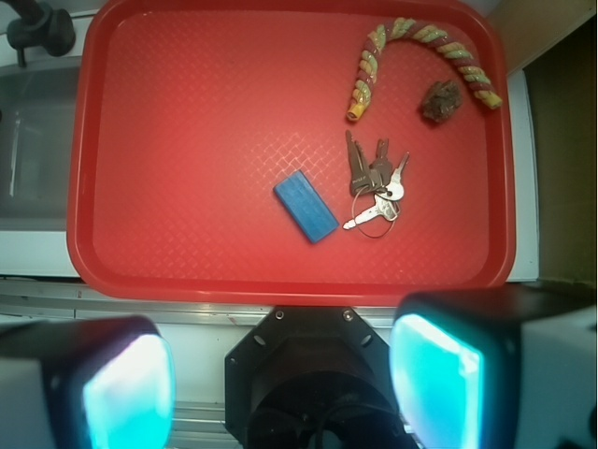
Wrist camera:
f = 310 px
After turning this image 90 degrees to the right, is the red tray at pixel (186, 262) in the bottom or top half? Top
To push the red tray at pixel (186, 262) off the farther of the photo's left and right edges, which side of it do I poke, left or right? Left
